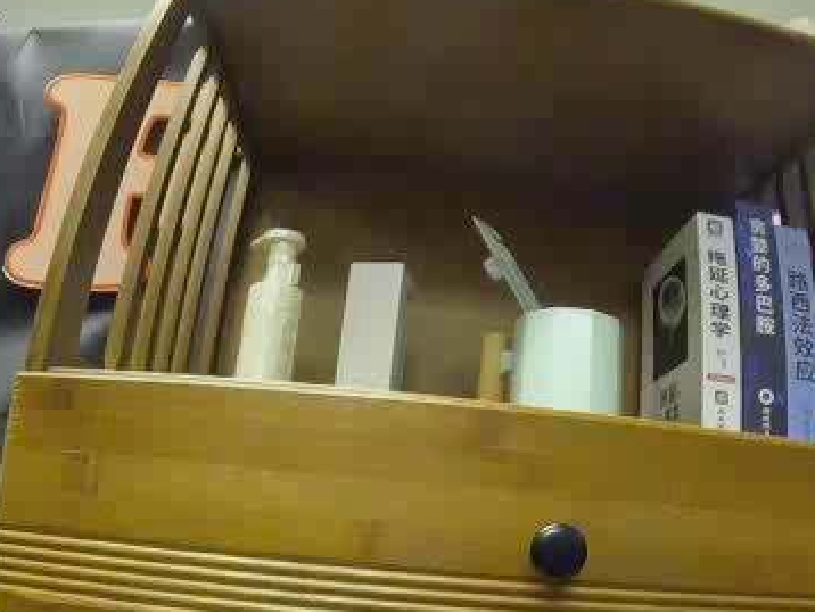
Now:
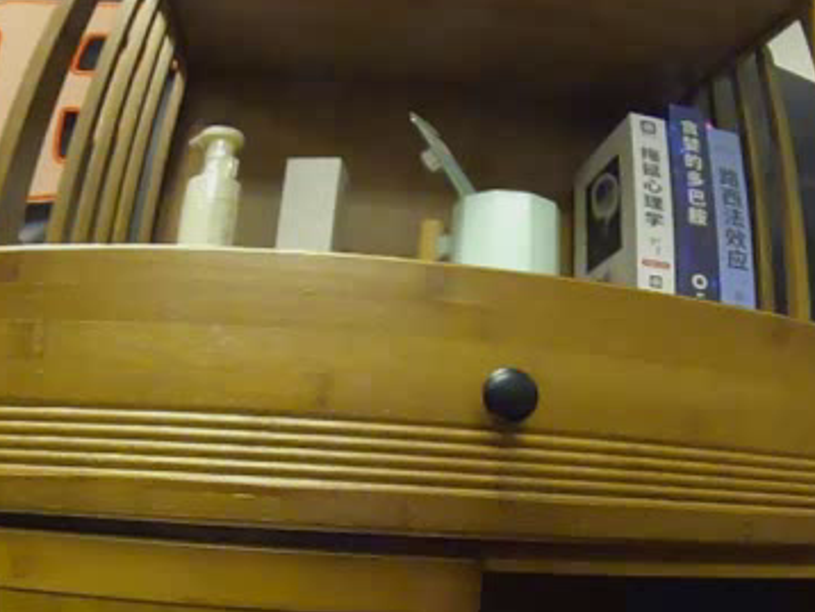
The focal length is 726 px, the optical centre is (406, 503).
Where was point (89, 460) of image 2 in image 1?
[140, 595]
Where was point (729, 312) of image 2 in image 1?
[789, 448]
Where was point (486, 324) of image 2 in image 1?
[537, 472]
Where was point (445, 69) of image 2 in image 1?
[510, 160]
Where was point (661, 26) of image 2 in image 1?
[727, 116]
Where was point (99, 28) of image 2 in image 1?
[161, 109]
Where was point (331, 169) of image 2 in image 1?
[394, 275]
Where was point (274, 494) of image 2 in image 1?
out of view
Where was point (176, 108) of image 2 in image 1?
[241, 199]
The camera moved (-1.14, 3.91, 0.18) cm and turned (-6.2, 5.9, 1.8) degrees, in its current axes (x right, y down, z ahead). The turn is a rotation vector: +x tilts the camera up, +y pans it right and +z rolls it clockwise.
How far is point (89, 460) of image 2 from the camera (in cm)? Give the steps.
Match in image 1: (140, 595)
Lens distortion: too large to triangulate
Depth by eye ≈ 29.2 cm
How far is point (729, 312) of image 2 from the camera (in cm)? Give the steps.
Match in image 1: (789, 448)
Lens distortion: too large to triangulate
Depth by eye ≈ 32.5 cm
